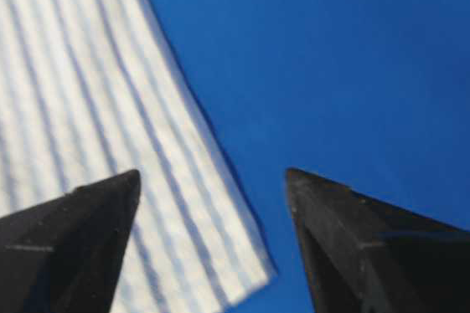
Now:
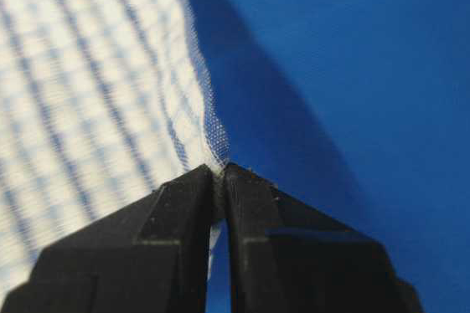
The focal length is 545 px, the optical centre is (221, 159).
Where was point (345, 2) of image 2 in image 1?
[304, 106]
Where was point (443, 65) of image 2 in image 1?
[379, 157]
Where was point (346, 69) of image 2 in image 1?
[303, 158]
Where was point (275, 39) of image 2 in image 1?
[248, 134]
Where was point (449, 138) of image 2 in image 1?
hidden
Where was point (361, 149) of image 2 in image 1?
hidden
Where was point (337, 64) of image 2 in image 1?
[296, 155]
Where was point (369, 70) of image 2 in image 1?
[321, 160]
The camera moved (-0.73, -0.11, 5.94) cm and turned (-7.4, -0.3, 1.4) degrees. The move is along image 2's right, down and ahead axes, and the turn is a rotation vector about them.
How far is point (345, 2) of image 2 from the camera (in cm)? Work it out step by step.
In image 1: (304, 106)
Lens distortion: small
Corrected for the turn = (304, 106) rotated by (7.4, 0.3, -1.4) degrees = (307, 31)
Parallax in x = 307 - 345 = -38 px
Pixels from centre = 307 - 221 = 86 px
Depth = (focal length · move right - pixels from centre · move ahead) / parallax = (545 · (-0.73) - 86 · 5.94) / (-38) = (-397.85 - 510.84) / (-38) = -908.69 / (-38) = 23.9 cm
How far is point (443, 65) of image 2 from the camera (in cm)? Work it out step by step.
In image 1: (379, 157)
Lens distortion: small
Corrected for the turn = (379, 157) rotated by (7.4, 0.3, -1.4) degrees = (383, 82)
Parallax in x = 383 - 443 = -60 px
Pixels from centre = 383 - 221 = 162 px
Depth = (focal length · move right - pixels from centre · move ahead) / parallax = (545 · (-0.73) - 162 · 5.94) / (-60) = (-397.85 - 962.28) / (-60) = -1360.13 / (-60) = 22.7 cm
